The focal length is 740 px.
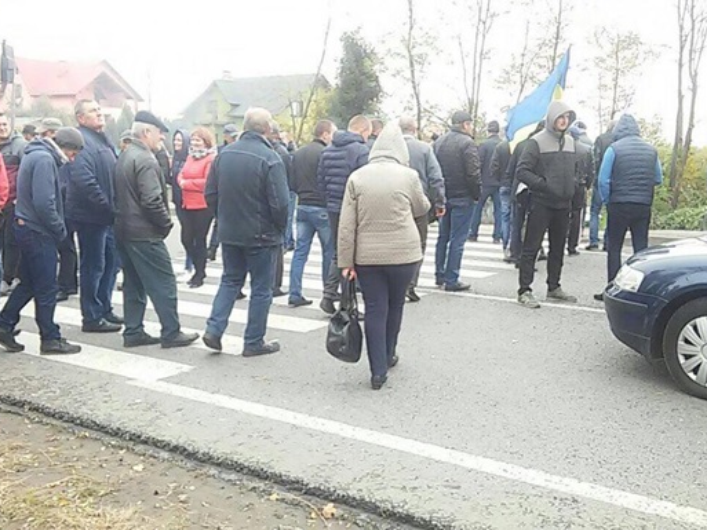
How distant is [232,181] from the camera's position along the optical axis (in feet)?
19.4

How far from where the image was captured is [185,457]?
13.8ft

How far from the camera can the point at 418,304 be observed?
8116mm

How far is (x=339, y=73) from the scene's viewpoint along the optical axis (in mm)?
35026

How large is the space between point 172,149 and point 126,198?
571 cm

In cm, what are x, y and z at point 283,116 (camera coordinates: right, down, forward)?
(-424, -896, 4450)

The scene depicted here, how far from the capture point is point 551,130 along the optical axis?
750 cm

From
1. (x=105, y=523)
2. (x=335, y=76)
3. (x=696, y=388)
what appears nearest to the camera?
(x=105, y=523)

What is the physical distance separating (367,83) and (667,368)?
99.8 ft

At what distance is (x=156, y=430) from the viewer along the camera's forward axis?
4.52m

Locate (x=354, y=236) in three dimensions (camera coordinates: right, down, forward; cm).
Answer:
(1, -20, 523)

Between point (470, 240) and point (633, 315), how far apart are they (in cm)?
820

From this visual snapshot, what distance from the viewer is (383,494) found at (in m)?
3.67

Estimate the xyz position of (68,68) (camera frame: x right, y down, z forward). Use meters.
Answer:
(-26.78, -18.50, 68.80)

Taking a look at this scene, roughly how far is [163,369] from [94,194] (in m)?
1.70

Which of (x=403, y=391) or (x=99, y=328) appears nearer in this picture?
(x=403, y=391)

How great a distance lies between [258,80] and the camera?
7028cm

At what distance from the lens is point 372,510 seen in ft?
11.7

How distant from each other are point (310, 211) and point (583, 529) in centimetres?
531

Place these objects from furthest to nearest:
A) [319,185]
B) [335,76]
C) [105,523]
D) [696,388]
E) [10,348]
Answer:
[335,76] > [319,185] > [10,348] > [696,388] > [105,523]

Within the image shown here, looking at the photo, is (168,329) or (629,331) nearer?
(629,331)

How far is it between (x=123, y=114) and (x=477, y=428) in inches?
2016
